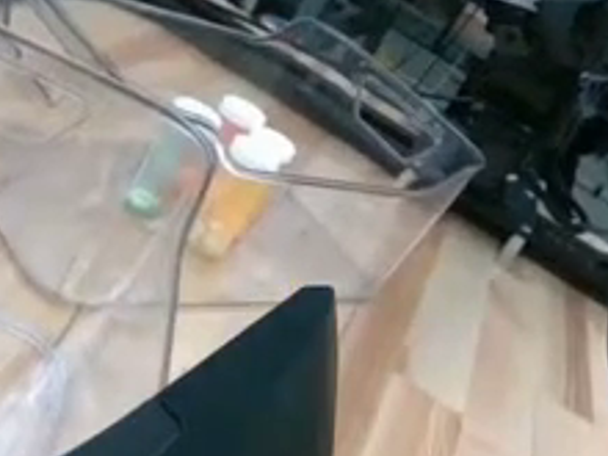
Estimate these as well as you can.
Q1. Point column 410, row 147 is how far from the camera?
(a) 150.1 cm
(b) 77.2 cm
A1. b

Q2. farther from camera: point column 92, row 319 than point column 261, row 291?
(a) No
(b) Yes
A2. a

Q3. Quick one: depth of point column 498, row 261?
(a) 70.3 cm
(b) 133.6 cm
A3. a

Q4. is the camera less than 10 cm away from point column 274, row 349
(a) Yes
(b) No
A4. a

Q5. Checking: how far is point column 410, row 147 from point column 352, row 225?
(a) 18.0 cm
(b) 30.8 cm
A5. a

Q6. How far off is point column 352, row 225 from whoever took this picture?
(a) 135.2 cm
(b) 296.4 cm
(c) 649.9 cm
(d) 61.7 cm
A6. d

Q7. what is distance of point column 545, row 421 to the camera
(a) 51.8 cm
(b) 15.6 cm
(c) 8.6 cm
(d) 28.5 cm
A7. a

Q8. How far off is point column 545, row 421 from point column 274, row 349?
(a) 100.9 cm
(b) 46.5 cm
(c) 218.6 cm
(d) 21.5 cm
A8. b

